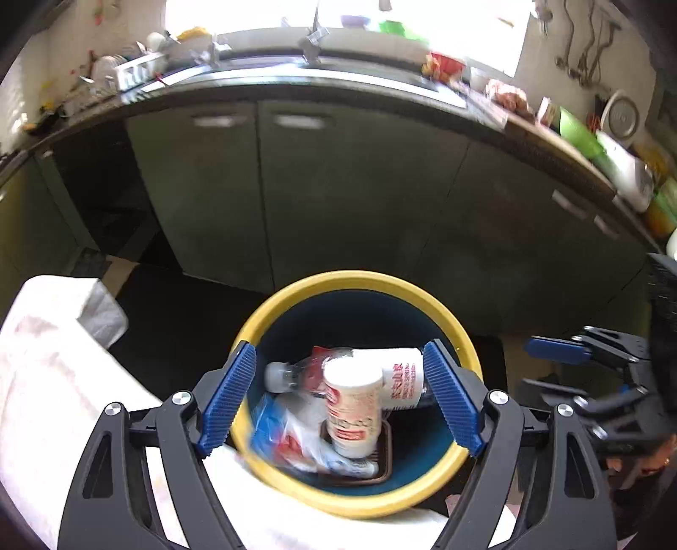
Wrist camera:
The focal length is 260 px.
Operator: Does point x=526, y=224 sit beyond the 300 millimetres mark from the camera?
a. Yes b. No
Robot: a
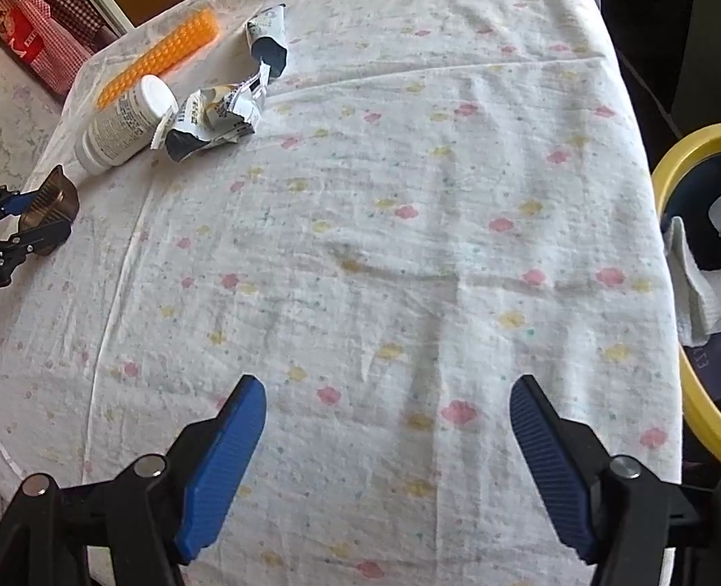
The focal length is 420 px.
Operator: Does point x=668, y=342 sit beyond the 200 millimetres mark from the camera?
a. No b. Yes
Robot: a
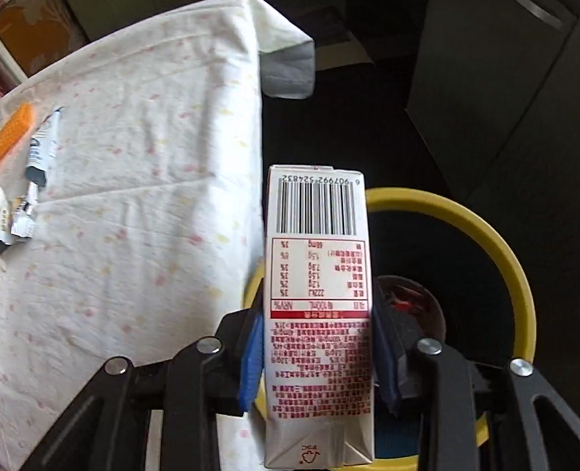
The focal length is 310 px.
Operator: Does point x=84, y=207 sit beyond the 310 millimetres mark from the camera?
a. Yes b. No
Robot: b
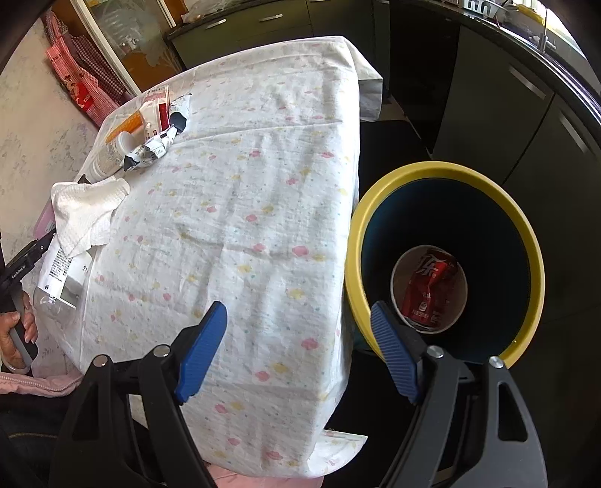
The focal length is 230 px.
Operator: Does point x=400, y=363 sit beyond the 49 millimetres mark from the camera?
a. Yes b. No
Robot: a
